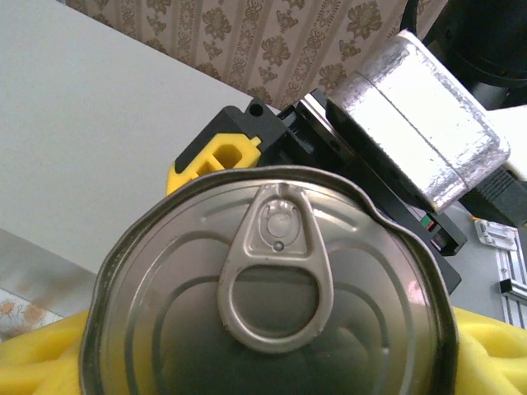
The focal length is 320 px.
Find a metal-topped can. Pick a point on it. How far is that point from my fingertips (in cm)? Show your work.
Where the fingertips would meet: at (272, 315), depth ≈ 9.4 cm
Metal-topped can: at (266, 280), depth ≈ 7.1 cm
Forward = object depth − fingertip depth = 7.1 − 9.4 = -2.3 cm
Right of the fingertips ≈ -0.2 cm
Down from the fingertips ≈ -1.6 cm
Distance = √(forward² + right² + down²) = √((-2.3)² + (-0.2)² + (-1.6)²) = 2.8 cm
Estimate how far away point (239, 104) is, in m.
0.304
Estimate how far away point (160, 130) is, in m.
0.263
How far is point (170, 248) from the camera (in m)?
0.073
